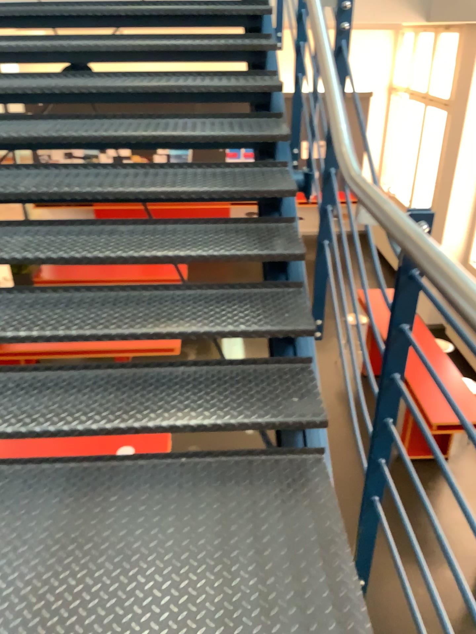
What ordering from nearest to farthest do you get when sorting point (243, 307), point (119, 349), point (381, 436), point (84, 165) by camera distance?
point (381, 436), point (119, 349), point (243, 307), point (84, 165)

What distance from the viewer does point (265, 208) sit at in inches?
90.3

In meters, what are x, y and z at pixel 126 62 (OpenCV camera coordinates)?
(-0.60, -1.34, 2.88)

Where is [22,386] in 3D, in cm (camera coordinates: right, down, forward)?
(-75, 27, 187)

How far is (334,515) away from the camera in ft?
5.24

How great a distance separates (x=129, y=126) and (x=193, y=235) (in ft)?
2.57

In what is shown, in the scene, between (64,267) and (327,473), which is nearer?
(327,473)

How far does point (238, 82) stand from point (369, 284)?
1.83 meters

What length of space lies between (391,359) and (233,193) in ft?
4.12

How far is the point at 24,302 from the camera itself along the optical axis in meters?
2.03

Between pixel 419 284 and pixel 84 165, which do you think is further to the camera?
pixel 84 165

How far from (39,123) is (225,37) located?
124 centimetres

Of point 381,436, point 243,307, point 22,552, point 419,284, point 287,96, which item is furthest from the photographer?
point 287,96

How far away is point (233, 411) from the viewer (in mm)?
1768

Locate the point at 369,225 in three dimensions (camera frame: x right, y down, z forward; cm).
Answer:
(35, -22, 140)

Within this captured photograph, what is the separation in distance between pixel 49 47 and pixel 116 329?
183 cm

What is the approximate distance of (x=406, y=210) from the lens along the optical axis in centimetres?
98

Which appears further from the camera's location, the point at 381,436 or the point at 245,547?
the point at 245,547

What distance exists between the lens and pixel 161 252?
2107 mm

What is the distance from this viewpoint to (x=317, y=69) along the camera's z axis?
1378 millimetres

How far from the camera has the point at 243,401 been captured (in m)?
1.82

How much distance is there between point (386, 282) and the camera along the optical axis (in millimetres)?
1227

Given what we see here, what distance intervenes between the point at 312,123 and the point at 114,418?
3.53 feet
